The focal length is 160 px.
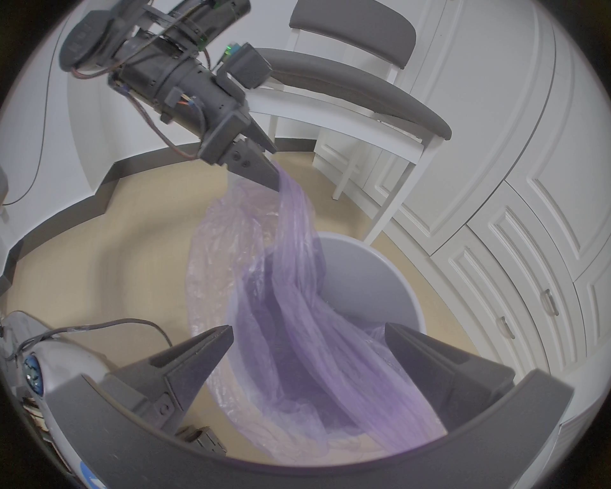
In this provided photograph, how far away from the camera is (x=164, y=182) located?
562mm

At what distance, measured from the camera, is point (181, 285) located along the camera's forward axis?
343mm

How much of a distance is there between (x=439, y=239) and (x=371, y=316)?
44.7cm

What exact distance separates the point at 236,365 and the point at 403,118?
50.6 centimetres

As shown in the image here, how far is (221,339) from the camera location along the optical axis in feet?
0.252

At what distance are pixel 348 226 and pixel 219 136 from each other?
0.591m

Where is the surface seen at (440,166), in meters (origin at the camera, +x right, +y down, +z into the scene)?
(0.433, -0.252, 0.404)

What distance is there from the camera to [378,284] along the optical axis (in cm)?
23.6

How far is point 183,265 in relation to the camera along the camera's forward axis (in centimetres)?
37.6

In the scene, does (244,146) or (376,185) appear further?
(376,185)

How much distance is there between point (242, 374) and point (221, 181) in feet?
2.403

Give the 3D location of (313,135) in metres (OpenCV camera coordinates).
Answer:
(0.059, -0.767, 1.027)

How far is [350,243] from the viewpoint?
22.9 cm

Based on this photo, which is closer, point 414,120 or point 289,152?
point 414,120

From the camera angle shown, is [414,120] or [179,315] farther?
[179,315]

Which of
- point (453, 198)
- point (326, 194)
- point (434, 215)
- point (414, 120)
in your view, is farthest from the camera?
point (326, 194)

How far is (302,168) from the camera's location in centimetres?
88.3

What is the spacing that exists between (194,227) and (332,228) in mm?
477

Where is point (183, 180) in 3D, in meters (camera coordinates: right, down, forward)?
(-0.539, -0.289, 0.600)

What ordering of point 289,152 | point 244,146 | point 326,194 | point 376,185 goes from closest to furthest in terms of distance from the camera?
point 244,146 → point 376,185 → point 326,194 → point 289,152

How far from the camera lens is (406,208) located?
560mm

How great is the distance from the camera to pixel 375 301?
246 millimetres

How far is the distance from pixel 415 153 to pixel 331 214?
437 millimetres
